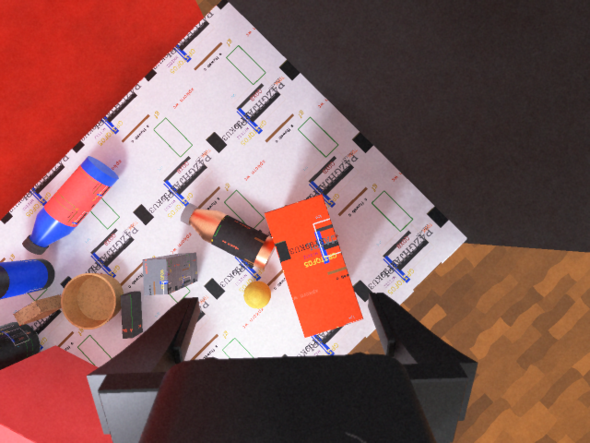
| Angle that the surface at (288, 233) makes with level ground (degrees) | 0 |
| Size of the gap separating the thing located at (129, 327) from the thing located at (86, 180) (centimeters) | 12.1 |
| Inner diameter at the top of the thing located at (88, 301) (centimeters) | 7.6 |
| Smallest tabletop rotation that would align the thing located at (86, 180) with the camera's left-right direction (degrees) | 48 |
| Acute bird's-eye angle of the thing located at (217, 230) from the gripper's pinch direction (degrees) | 28 |
